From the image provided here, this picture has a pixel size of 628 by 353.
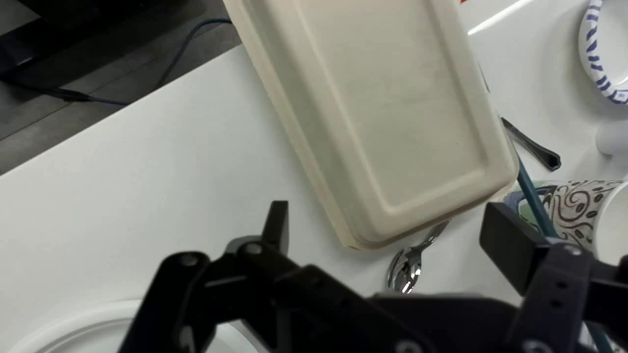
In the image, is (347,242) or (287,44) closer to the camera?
(287,44)

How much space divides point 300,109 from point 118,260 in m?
0.18

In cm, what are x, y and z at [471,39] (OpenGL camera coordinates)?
(15.1, 13.6, -35.3)

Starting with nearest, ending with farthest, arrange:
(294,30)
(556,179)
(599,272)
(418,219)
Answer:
1. (599,272)
2. (294,30)
3. (418,219)
4. (556,179)

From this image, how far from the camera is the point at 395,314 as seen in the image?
0.286ft

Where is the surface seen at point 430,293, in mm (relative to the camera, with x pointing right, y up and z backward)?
(115, -118, -367)

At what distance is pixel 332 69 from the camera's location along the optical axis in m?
0.23

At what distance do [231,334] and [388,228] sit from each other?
163 mm

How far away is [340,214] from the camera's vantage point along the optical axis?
275mm

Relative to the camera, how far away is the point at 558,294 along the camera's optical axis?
0.09 m

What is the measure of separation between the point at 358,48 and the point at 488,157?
0.11 m

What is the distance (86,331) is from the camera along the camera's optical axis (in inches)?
10.72

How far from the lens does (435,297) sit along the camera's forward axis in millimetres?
97

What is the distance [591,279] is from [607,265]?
0.71 inches

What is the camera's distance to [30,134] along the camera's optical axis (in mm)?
990

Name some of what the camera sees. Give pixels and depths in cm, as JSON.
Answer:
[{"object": "shiny metal spoon", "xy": [406, 267], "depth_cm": 34.3}, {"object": "dark handle", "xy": [532, 144], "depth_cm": 38.3}, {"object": "beige rectangular container", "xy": [392, 112], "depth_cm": 23.7}, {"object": "striped bowl", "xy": [596, 53], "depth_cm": 35.2}, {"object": "patterned paper cup", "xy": [579, 211], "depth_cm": 28.8}, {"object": "white plate", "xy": [98, 326], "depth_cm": 27.4}]

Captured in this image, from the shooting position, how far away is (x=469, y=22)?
0.35 m

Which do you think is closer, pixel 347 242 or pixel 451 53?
pixel 451 53
